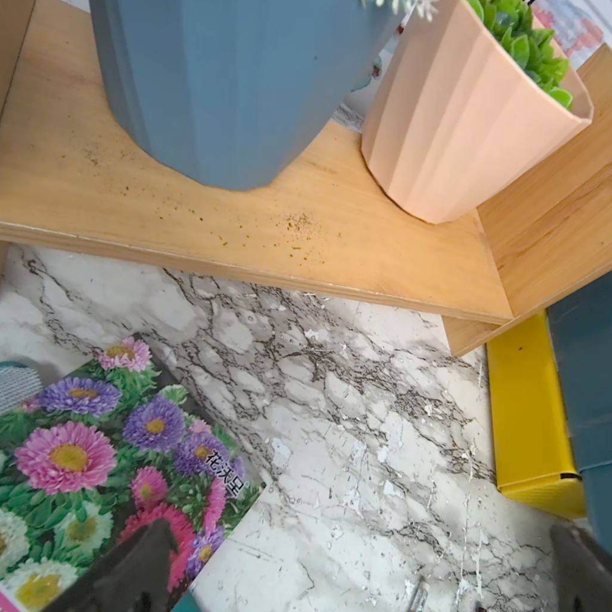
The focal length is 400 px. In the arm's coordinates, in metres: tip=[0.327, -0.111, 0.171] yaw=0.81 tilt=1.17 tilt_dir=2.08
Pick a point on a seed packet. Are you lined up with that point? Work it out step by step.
Seed packet: pixel (60, 467)
Spot straight below the gripper: (191, 580)
Offset right in the picture ≈ -0.068 m
Offset up in the picture ≈ 0.038 m
Picture right, in the arm's axes = (cos(yaw), sin(yaw)) = (cos(0.81), sin(0.81)) = (0.689, 0.724)
Picture up, in the arm's axes = (-sin(yaw), cos(yaw)) = (-0.724, 0.689)
Move = offset right * picture right + offset up * picture up = -0.068 * (0.689, 0.724) + 0.038 * (-0.724, 0.689) = (-0.074, -0.023) m
New position = tip + move = (0.327, -0.111) + (-0.074, -0.023) = (0.253, -0.134) m
Distance to move = sqrt((-0.074)^2 + (-0.023)^2) = 0.077 m
Lined up (within 0.02 m)? 0.077 >= 0.02, so no
